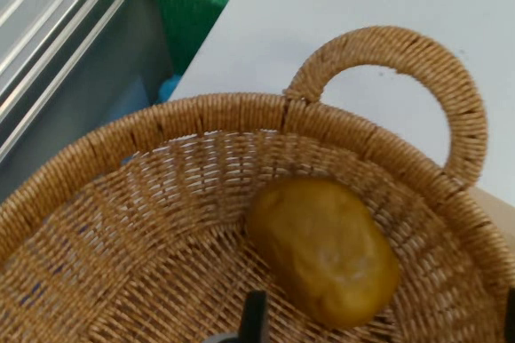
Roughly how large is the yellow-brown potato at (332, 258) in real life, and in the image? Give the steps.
Actual size ≈ 8.8 cm
Opposite edges: (276, 181), (374, 315)
Size in pixels = √((374 − 276)² + (315 − 181)²) = 166 px
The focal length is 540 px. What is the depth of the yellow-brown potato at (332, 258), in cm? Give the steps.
Depth = focal length × actual size / size in pixels = 540 × 8.8 / 166 = 28.6 cm
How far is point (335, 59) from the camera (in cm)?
26.8
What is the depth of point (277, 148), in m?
0.31
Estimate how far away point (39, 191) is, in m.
0.26
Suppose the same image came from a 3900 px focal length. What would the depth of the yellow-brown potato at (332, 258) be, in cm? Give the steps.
Depth = focal length × actual size / size in pixels = 3900 × 8.8 / 166 = 206.7 cm
